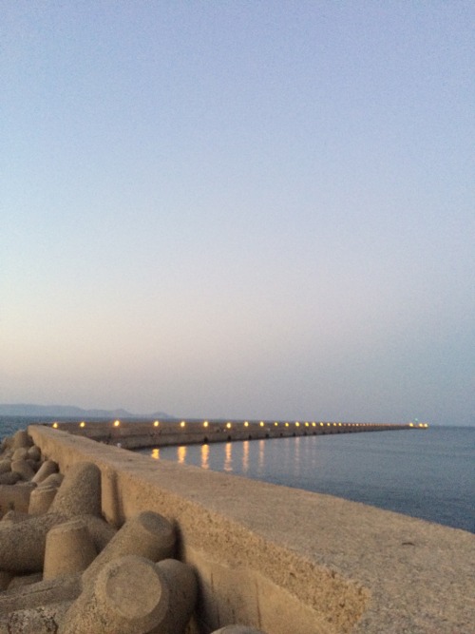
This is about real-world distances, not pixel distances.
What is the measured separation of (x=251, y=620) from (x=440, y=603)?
1.06m

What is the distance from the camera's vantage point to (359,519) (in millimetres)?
2928

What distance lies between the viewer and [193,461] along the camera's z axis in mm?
22594

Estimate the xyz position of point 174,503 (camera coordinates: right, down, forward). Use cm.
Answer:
(-41, 122, 354)

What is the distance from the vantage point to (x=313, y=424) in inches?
2884

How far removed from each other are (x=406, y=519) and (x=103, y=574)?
1.65m

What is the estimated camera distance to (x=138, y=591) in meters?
2.18

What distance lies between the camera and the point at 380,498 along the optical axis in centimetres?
1508

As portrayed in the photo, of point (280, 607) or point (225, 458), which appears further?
point (225, 458)

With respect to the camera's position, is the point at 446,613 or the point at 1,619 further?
the point at 1,619

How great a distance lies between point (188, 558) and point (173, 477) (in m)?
1.37

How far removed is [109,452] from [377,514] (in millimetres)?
4591

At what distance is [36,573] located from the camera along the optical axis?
3877mm

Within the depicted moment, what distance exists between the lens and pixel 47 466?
28.7 ft

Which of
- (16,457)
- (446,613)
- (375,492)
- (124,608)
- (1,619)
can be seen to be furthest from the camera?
(375,492)

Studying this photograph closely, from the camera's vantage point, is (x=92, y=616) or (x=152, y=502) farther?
(x=152, y=502)

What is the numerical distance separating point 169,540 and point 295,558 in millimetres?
1280

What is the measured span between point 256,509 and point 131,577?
1069mm

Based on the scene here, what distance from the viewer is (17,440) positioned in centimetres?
1736

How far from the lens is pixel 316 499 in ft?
11.7

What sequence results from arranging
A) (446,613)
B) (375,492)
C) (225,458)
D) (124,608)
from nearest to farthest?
1. (446,613)
2. (124,608)
3. (375,492)
4. (225,458)

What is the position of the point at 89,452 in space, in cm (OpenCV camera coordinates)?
(-186, 171, 680)

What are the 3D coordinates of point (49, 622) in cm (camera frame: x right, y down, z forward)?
(-86, 140, 247)
